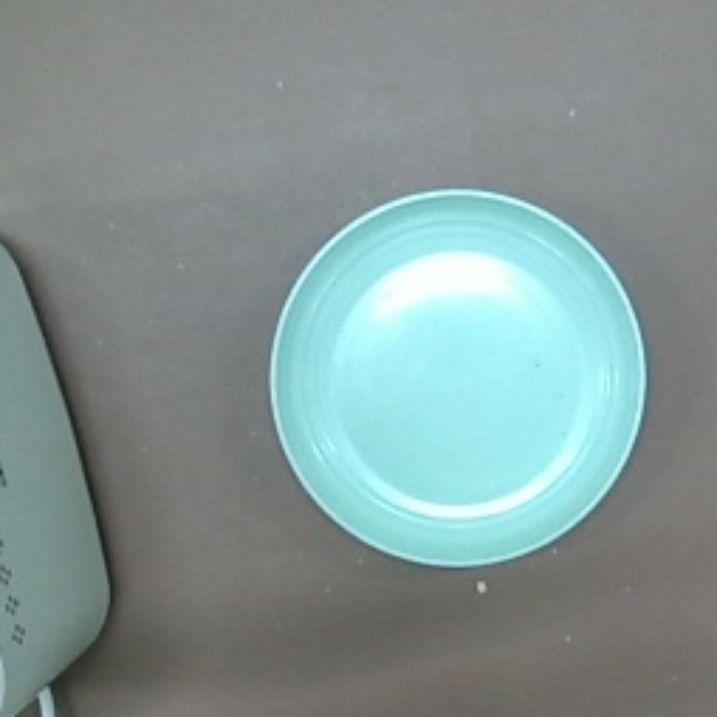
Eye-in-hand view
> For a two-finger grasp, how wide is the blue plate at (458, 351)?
Approx. 19.8 centimetres.
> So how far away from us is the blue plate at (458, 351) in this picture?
Approx. 59.1 centimetres.
